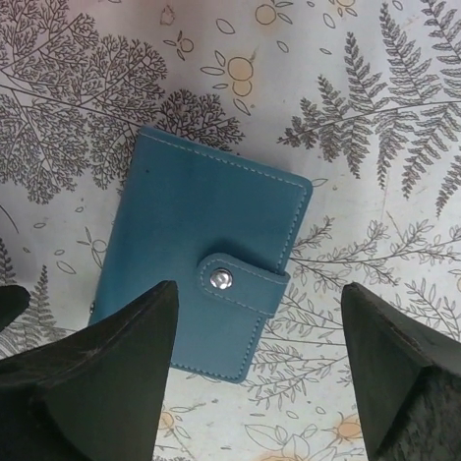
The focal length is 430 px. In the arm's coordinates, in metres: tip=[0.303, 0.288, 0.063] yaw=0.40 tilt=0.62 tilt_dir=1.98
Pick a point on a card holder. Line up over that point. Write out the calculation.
Card holder: at (212, 206)
Going straight down, the gripper lands at: (260, 260)
Offset right in the image: about -0.020 m
Offset up in the image: about 0.024 m
Image right, in the arm's axes = (cos(yaw), sin(yaw)) = (cos(0.40), sin(0.40)) = (0.921, 0.389)
Image up, in the arm's axes = (-sin(yaw), cos(yaw)) = (-0.389, 0.921)
Move = offset right * image right + offset up * image up = -0.020 * (0.921, 0.389) + 0.024 * (-0.389, 0.921) = (-0.028, 0.014) m
New position = tip + move = (0.303, 0.288) + (-0.028, 0.014) = (0.275, 0.302) m
Distance to move = sqrt((-0.028)^2 + 0.014^2) = 0.031 m
Already lined up (within 0.02 m)? 0.031 >= 0.02, so no
